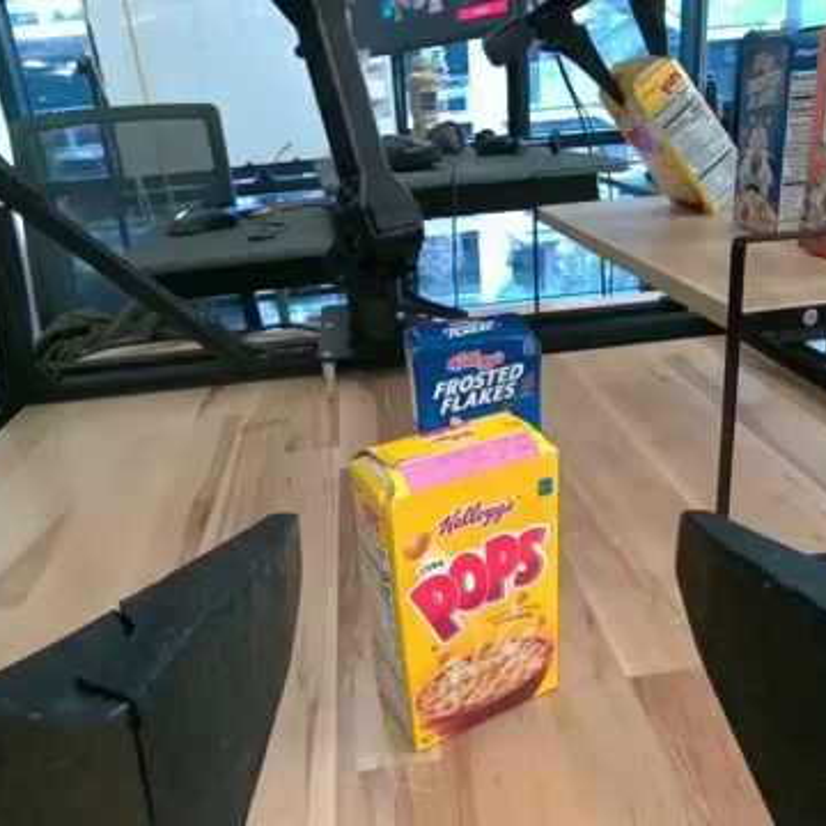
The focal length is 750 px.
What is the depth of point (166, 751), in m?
0.065
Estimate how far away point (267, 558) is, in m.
0.089
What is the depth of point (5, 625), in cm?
40.8
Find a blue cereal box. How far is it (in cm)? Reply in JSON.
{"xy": [471, 356], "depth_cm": 42.4}
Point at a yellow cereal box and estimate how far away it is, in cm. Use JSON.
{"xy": [455, 485], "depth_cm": 27.1}
